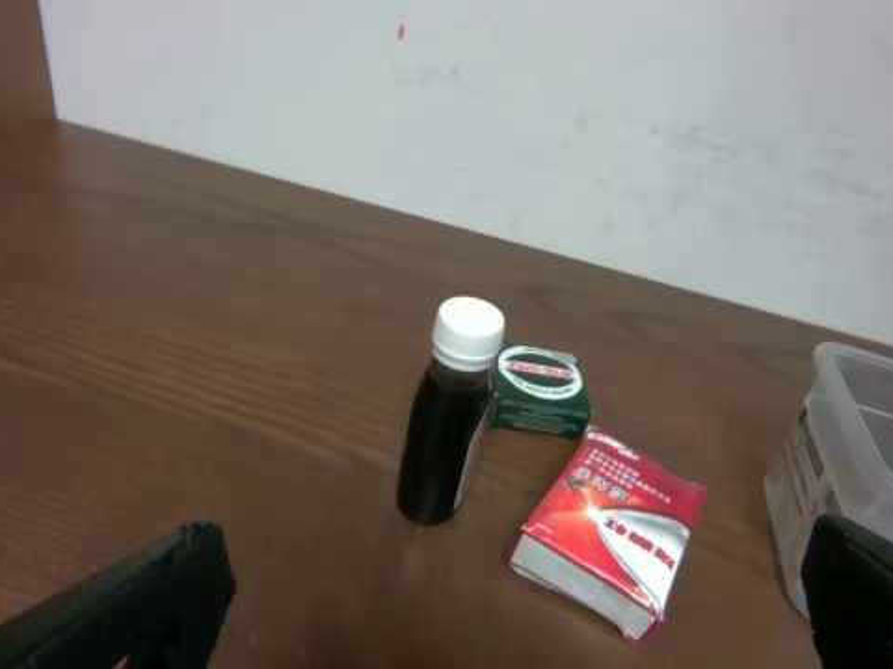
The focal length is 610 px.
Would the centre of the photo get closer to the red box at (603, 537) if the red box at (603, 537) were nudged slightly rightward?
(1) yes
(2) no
2

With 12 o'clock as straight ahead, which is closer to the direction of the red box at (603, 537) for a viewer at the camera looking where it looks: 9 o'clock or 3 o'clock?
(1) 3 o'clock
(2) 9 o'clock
1

